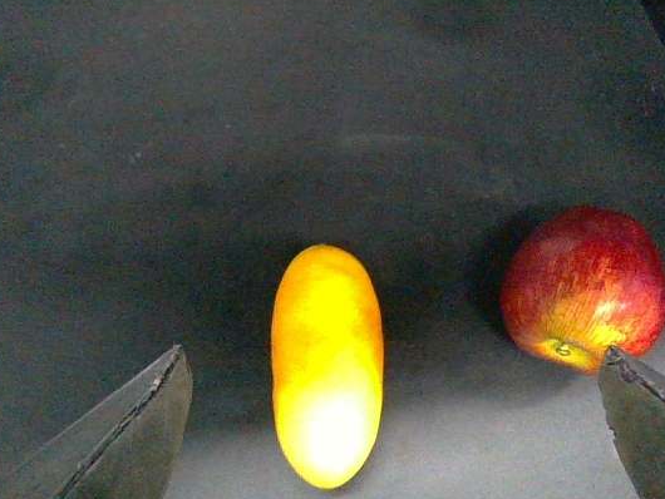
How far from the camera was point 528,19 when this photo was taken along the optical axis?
356mm

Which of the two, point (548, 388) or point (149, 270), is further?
point (149, 270)

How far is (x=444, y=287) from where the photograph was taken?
0.945 ft

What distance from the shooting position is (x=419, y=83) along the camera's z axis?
1.123 feet

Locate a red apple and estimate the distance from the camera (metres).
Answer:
[585, 285], 0.220 metres

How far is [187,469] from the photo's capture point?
10.34 inches

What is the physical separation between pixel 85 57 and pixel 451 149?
276mm

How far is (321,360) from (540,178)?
186mm

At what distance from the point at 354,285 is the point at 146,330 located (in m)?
0.132

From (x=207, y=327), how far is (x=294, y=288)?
75 mm

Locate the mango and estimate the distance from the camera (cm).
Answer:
[328,365], 22.1 cm

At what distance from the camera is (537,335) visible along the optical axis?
0.237m

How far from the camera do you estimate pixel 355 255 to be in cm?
30.0

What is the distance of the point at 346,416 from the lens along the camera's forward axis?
0.216 metres

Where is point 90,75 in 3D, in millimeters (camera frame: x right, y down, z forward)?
(-176, -127, 365)

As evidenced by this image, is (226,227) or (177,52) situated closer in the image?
(226,227)

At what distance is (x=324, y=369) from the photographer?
220 mm

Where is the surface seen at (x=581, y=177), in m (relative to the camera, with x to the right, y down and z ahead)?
(0.156, -0.045, 0.308)

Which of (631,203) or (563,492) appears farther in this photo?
(631,203)
